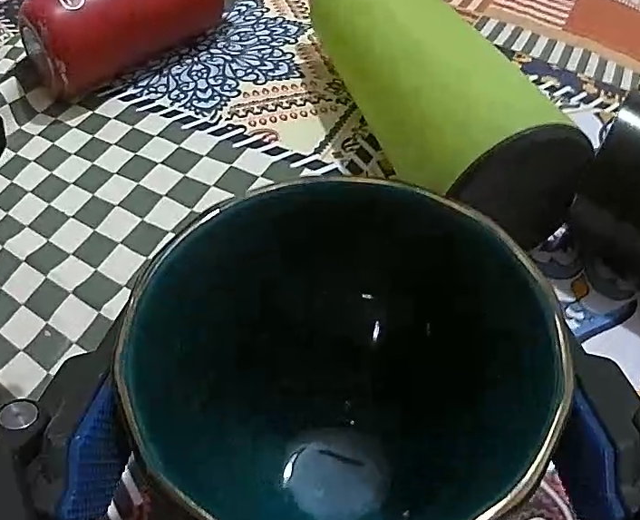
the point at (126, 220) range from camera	217 mm
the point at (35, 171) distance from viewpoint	235 mm
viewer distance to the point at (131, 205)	222 mm
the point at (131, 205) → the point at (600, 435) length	196 mm
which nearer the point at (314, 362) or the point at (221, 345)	The point at (221, 345)
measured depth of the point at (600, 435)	74 mm
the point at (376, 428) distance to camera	139 mm
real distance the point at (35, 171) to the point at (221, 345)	172 mm
